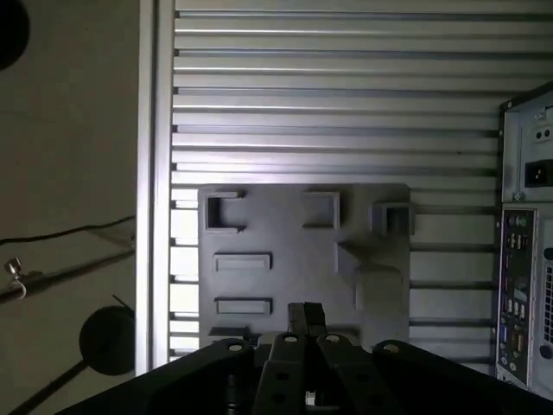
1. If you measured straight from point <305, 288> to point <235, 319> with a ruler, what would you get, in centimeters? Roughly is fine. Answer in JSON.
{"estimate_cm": 8}
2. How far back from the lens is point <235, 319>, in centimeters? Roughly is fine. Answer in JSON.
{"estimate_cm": 35}
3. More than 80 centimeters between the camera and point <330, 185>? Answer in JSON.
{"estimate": false}
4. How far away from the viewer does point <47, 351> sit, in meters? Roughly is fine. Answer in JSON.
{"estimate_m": 1.18}
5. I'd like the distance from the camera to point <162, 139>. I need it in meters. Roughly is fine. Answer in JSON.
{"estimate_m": 0.36}
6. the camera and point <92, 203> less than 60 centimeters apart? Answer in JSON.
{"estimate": false}
